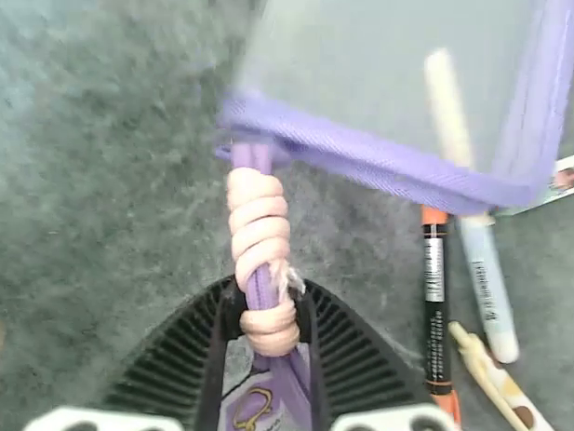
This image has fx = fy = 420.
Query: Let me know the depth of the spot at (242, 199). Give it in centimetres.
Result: Around 13.0 cm.
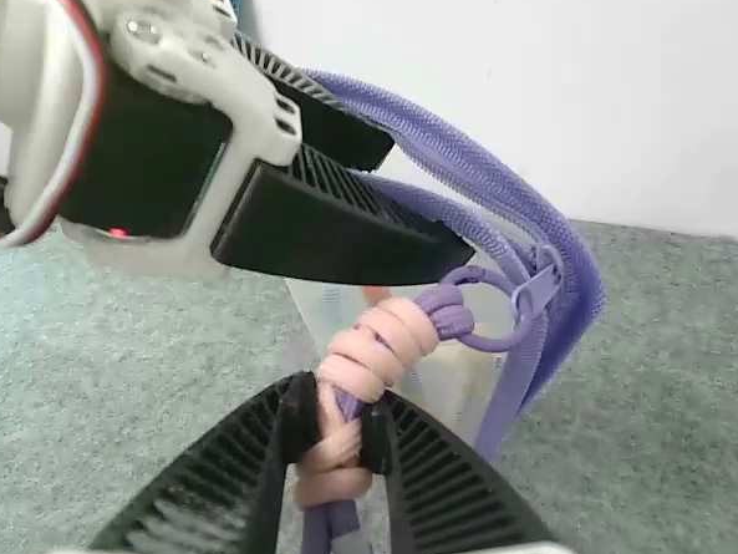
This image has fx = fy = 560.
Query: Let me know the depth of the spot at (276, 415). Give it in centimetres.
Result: Around 11.2 cm.
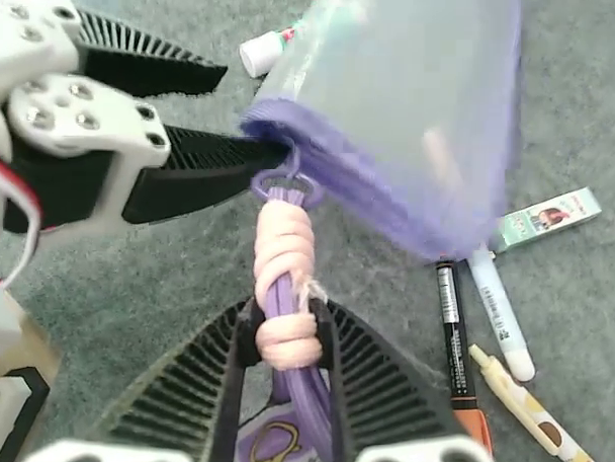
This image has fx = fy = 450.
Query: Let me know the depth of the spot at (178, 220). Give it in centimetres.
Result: Around 25.3 cm.
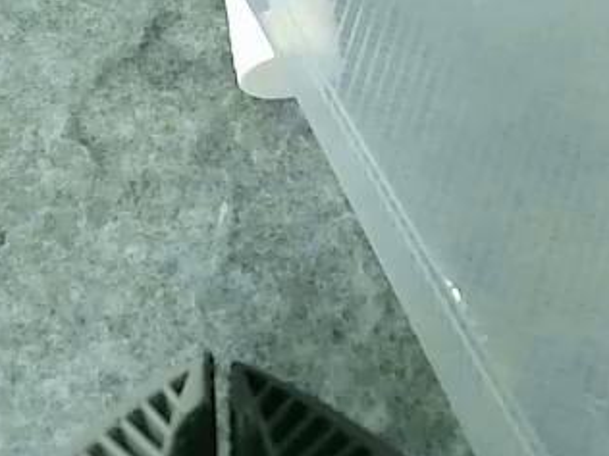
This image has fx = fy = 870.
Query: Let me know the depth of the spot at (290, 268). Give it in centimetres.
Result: Around 16.0 cm.
